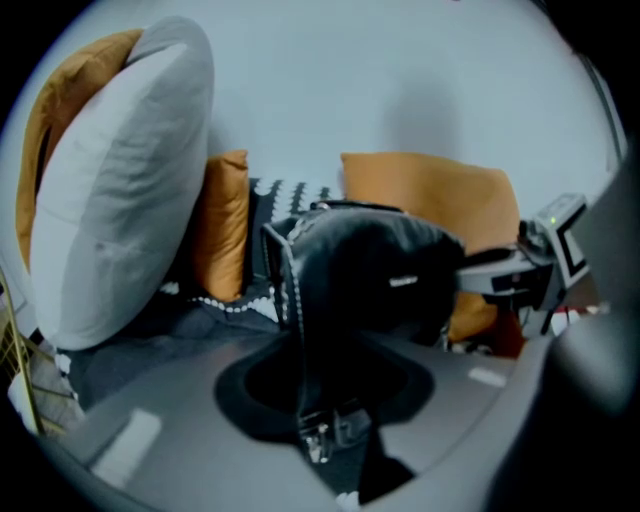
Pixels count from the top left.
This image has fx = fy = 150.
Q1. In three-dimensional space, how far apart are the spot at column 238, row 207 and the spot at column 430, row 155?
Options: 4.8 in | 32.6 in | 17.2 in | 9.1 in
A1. 17.2 in

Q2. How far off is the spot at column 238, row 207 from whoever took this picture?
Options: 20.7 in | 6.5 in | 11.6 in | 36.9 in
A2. 11.6 in

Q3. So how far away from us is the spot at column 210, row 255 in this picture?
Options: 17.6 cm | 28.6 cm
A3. 28.6 cm

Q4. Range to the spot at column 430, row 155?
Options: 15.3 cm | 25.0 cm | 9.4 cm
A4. 25.0 cm

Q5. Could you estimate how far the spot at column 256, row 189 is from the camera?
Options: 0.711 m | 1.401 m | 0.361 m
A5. 0.361 m

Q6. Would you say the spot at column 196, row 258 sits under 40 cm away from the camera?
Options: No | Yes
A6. Yes

